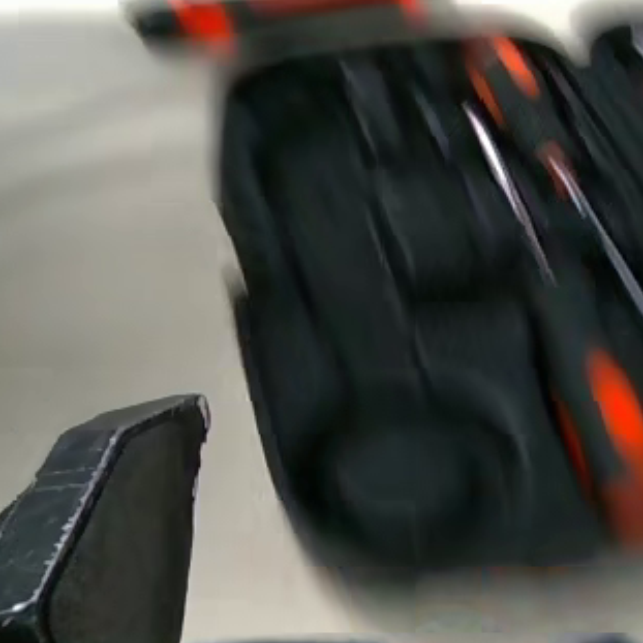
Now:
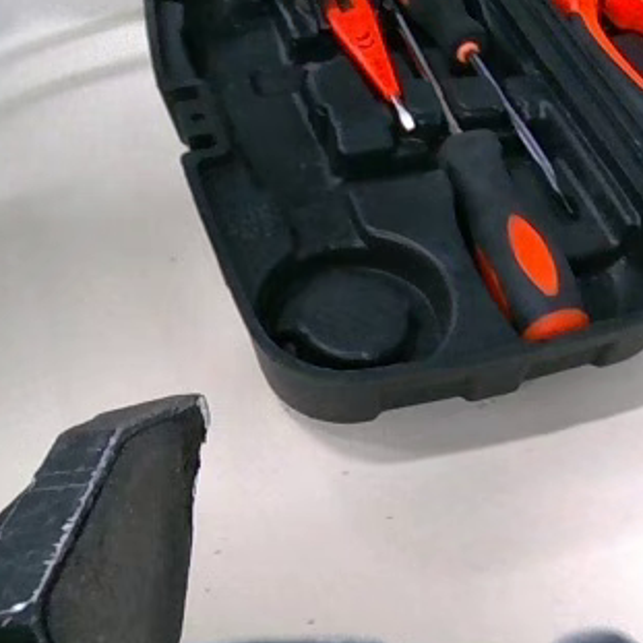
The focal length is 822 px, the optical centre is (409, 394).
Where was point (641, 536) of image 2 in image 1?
out of view
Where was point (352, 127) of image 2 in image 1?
[424, 251]
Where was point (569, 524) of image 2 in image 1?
out of view
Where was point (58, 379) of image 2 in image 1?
hidden
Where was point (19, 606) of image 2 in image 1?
on the gripper
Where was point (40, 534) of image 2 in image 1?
on the gripper
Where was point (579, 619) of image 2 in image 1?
out of view
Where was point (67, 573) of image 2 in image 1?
on the gripper
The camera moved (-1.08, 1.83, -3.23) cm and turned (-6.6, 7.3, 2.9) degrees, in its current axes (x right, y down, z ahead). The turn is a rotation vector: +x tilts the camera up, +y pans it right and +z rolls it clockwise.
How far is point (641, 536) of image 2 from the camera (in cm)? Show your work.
Same point in image 1: out of view, so can't triangulate
Depth ≈ 22.0 cm
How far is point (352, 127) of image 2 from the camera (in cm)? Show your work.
Same point in image 1: (424, 251)
Lens distortion: small
Without the rotation = (424, 251) rotated by (6.6, -7.3, -2.9) degrees = (308, 152)
Disparity in x = 308 - 352 = -44 px
Pixels from centre = 308 - 409 = -101 px
Depth = (focal length × move right - pixels from centre × move ahead) / disparity = (822 × (-1.08) - (-101) × (-3.23)) / (-44) = (-887.76 - 326.23) / (-44) = -1213.99 / (-44) = 27.6 cm
